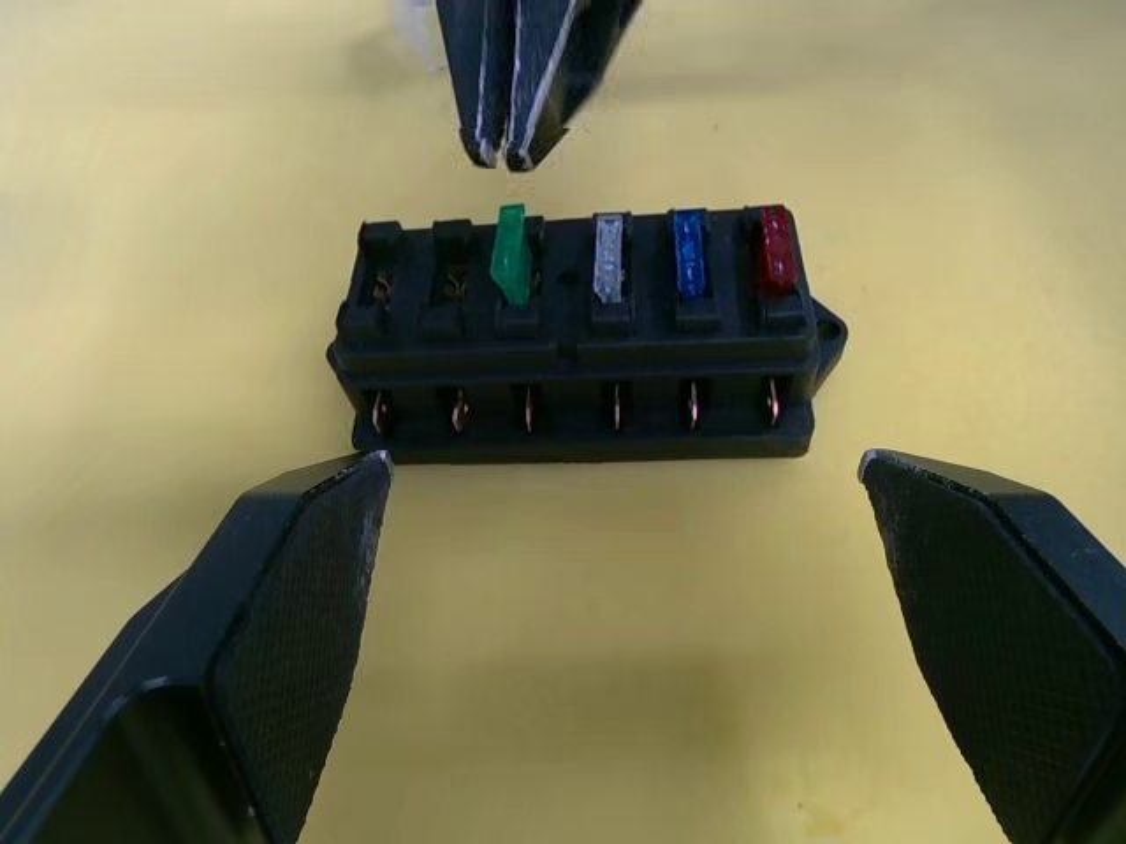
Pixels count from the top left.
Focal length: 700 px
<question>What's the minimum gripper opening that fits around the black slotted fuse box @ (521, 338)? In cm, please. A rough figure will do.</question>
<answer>The black slotted fuse box @ (521, 338): about 5 cm.</answer>
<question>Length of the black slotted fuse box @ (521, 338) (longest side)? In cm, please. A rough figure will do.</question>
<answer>Somewhere around 10 cm.</answer>
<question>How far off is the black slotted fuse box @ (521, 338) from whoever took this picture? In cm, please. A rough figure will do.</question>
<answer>I'd estimate 13 cm.</answer>
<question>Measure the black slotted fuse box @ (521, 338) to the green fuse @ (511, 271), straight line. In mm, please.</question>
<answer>12 mm</answer>
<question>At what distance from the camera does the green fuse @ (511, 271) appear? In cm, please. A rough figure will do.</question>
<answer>I'd estimate 13 cm.</answer>
